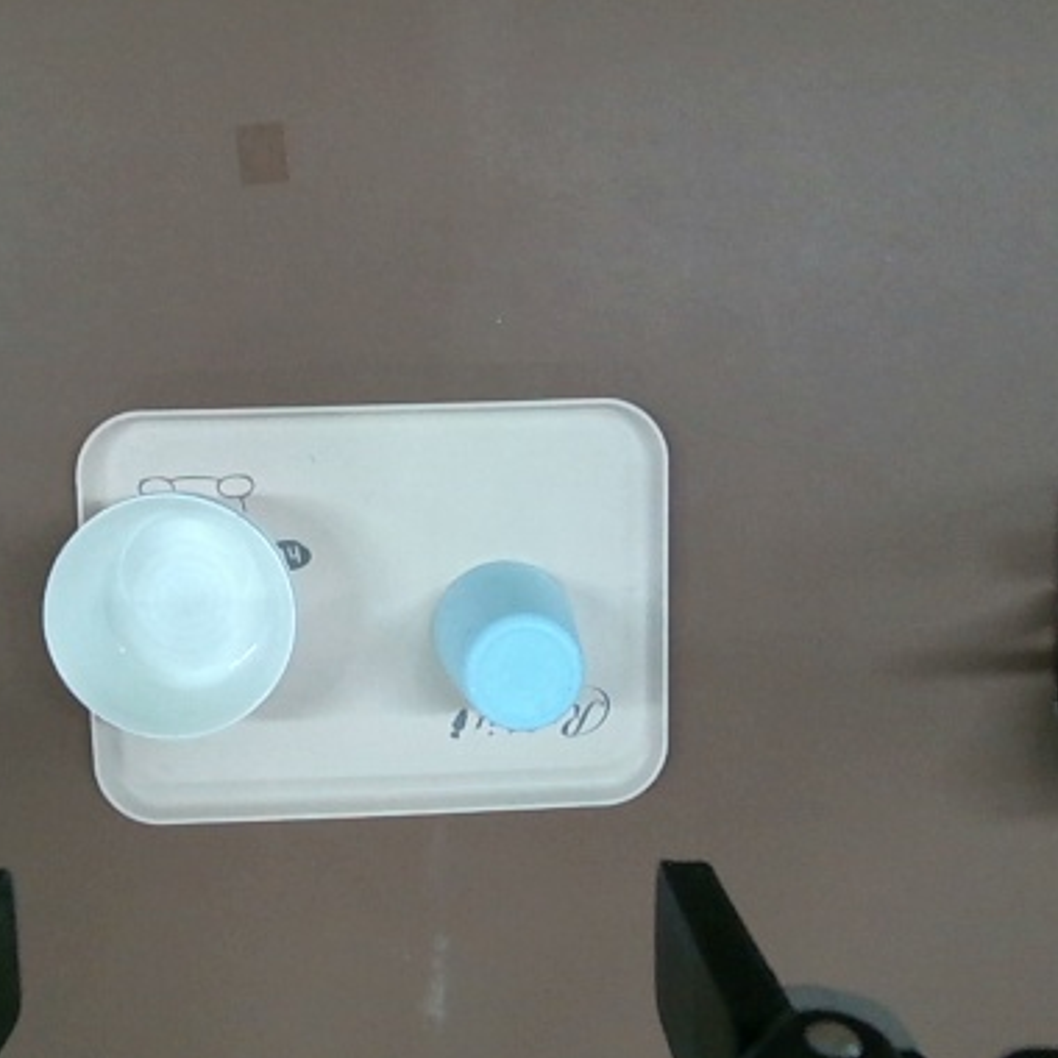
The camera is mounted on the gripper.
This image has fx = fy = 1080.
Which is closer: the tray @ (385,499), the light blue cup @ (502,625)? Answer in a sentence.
Looking at the tray @ (385,499) and the light blue cup @ (502,625), the camera sits closer to the light blue cup.
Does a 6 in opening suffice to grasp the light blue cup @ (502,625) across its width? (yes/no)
Yes.
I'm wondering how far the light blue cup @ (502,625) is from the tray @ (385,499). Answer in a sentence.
A straight line from the tray @ (385,499) to the light blue cup @ (502,625) would be 112 mm long.
